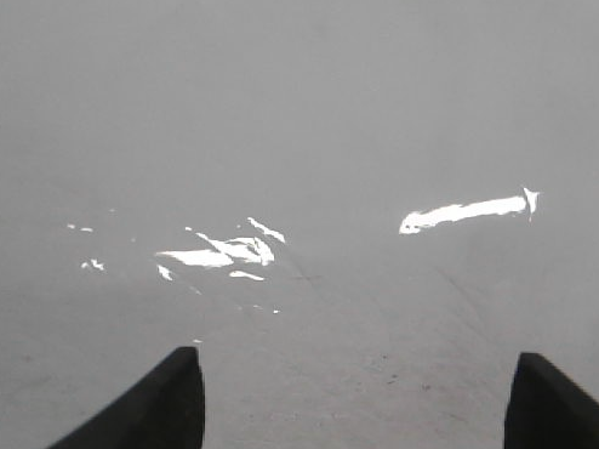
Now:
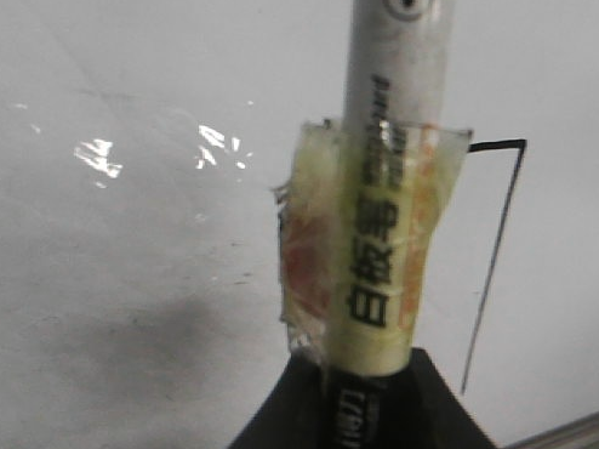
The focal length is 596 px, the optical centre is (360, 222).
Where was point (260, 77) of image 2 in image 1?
[390, 252]
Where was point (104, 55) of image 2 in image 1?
[307, 259]
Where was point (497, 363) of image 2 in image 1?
hidden
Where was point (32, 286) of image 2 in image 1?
[279, 402]
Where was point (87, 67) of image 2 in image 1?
[299, 268]
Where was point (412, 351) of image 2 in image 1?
on the gripper
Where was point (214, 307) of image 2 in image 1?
[378, 403]
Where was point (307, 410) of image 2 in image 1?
on the gripper
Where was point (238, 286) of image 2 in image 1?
[391, 387]
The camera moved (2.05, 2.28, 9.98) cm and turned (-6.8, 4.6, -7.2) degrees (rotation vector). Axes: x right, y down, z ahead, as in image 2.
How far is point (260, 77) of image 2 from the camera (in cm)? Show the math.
Match in image 1: (390, 252)
Lens distortion: small
Corrected for the turn = (390, 252) rotated by (6.8, -4.6, 7.2) degrees = (343, 182)
Shift in y = 182 - 77 = 105 px
Pixels from centre = 182 - 222 = -40 px
Depth = (focal length * move down - pixels from centre * move ahead) / shift = (596 * 2.28 - (-40) * 9.98) / 105 = (1358.88 - (-399.2)) / 105 = 1758.08 / 105 = 16.7 cm
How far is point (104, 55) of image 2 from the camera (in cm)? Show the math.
Match in image 1: (307, 259)
Lens distortion: small
Corrected for the turn = (307, 259) rotated by (6.8, -4.6, 7.2) degrees = (259, 178)
Shift in x = 259 - 104 = 155 px
Pixels from centre = 259 - 360 = -101 px
Depth = (focal length * move right - pixels from centre * move ahead) / shift = (596 * 2.05 - (-101) * 9.98) / 155 = (1221.8 - (-1007.98)) / 155 = 2229.78 / 155 = 14.4 cm
